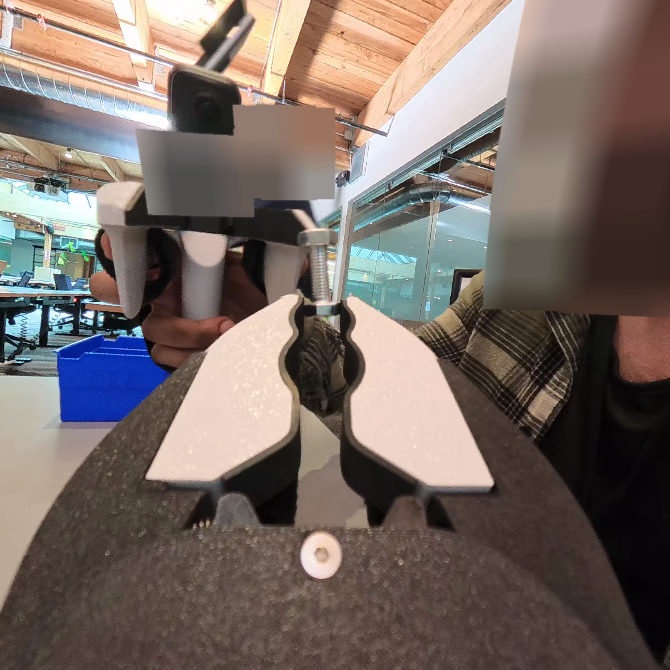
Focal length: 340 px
Q1. Depth to point x=86, y=73, please.
(A) 2.10 metres
(B) 2.97 metres
A1. B

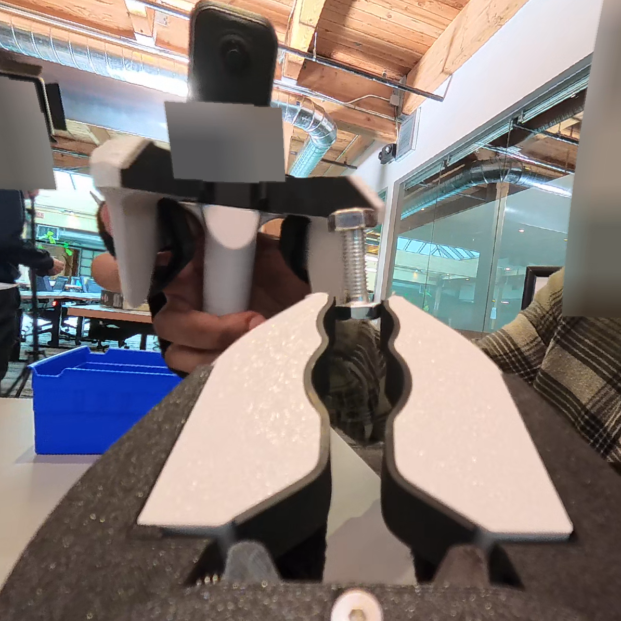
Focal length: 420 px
Q2. Depth to the small silver nut @ x=360, y=311, please.
(A) 0.05 metres
(B) 0.13 metres
(C) 0.19 metres
(D) 0.08 metres
A2. B

